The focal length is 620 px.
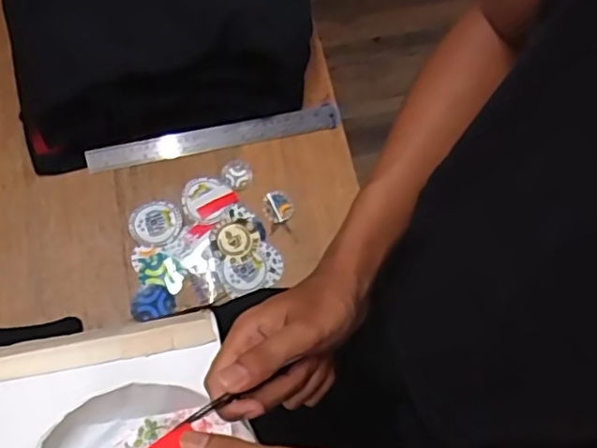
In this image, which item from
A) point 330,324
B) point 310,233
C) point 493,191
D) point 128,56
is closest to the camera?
point 330,324

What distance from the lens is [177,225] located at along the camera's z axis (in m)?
0.767

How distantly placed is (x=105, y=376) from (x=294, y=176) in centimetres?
37.0

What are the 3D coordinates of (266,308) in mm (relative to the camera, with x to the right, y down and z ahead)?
(-22, 59, 421)

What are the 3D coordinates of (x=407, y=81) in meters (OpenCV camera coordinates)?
(0.299, -0.393, 1.808)

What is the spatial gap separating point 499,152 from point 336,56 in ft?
4.602

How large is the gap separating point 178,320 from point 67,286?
23.7 centimetres

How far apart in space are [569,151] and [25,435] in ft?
1.636

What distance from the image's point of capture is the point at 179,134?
2.623 feet

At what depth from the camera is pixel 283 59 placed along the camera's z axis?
0.754 metres

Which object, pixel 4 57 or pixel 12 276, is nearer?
pixel 12 276

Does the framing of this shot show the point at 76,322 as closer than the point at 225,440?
No

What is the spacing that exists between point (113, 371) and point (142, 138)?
34.4 centimetres

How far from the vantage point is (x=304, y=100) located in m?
0.836

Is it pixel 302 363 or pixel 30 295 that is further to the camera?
pixel 30 295

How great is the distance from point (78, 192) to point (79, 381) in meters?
0.310

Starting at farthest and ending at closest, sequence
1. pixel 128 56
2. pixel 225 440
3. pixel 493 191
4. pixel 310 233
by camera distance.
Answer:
pixel 310 233 → pixel 128 56 → pixel 493 191 → pixel 225 440

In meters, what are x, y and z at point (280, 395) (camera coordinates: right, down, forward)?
(-0.012, 0.115, 0.406)

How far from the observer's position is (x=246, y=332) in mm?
412

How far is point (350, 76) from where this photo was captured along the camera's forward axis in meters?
1.786

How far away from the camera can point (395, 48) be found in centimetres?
184.3

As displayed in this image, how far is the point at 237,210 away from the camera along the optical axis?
782 mm

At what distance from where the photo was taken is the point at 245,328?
414 millimetres
